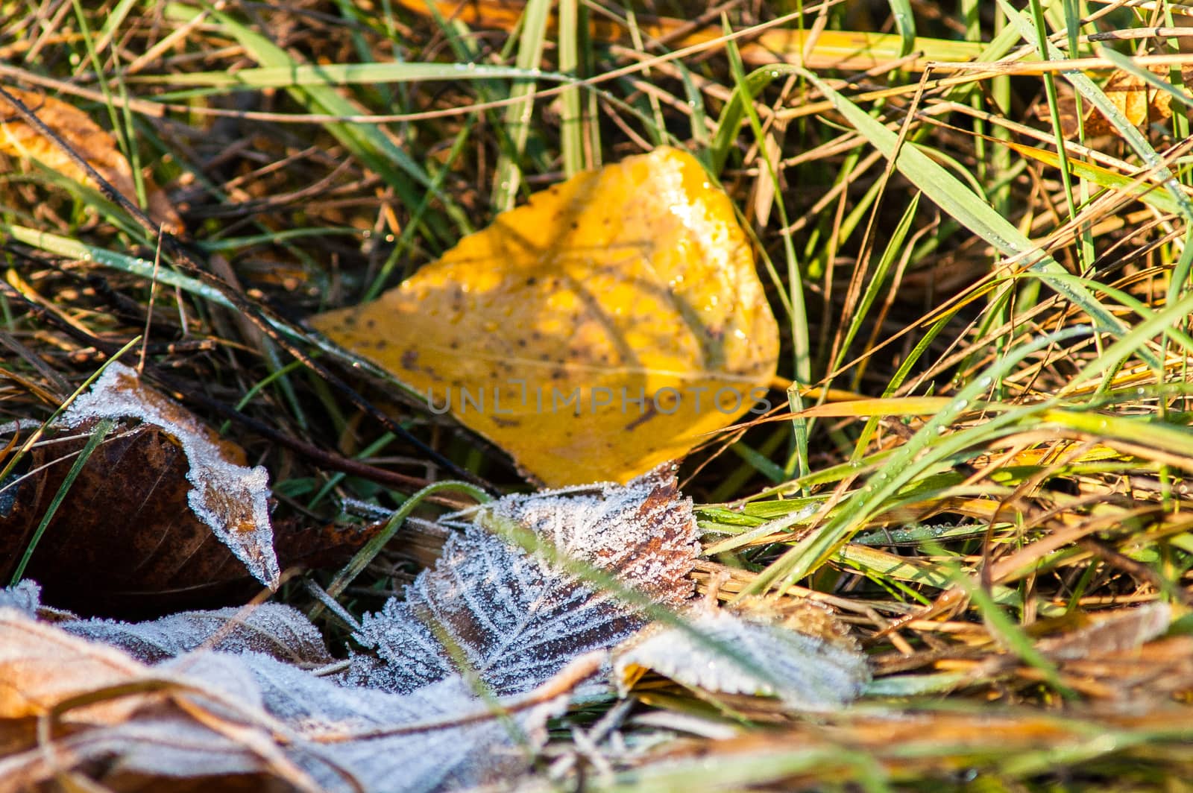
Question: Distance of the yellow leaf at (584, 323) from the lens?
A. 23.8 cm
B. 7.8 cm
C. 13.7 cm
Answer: C

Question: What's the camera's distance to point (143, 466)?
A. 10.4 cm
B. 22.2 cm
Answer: A

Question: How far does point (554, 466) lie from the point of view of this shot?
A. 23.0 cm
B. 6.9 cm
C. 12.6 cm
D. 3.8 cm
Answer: C

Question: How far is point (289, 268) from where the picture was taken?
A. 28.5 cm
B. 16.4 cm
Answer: B

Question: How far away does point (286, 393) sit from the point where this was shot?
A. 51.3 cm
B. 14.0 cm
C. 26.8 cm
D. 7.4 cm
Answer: B

